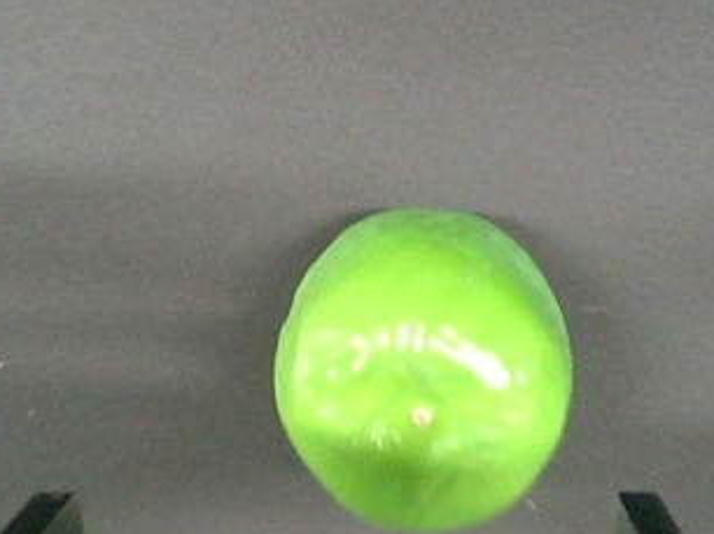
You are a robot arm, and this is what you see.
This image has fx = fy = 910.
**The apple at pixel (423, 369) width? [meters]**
Around 0.070 m

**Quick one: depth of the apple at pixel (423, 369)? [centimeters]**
Around 19.7 cm

